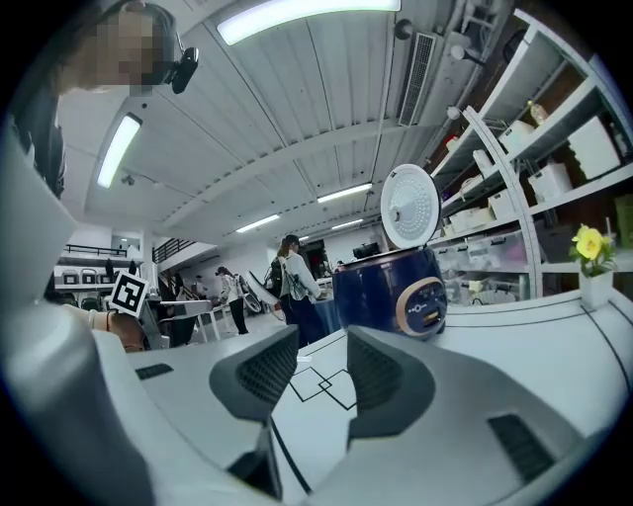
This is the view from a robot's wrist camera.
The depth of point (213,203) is 9 ft.
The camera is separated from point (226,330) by 10 ft.
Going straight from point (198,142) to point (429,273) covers 8 ft.
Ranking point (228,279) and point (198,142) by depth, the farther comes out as point (228,279).
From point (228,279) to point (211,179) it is 7 ft.
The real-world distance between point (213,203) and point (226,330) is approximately 10 ft.
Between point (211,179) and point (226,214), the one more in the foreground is point (211,179).
